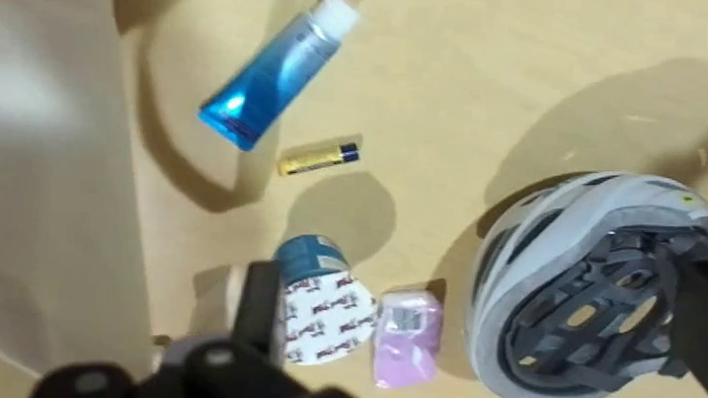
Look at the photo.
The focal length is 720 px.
What's the z-distance of the blue tube seen at (276, 74) from the camera?
[a] 42.0 in
[b] 22.0 in
Answer:
b
Compute the depth of the surface at (631, 287) in camera coordinates.
[a] 14.3 in
[b] 43.0 in
[c] 24.8 in
Answer:
c
Please report the distance between the lens and the surface at (564, 258).
[a] 8.6 in
[b] 22.4 in
[c] 13.9 in
Answer:
b
Given the surface at (158, 235) and the surface at (263, 294), return the one closer to the camera.
[a] the surface at (158, 235)
[b] the surface at (263, 294)
Answer:
b
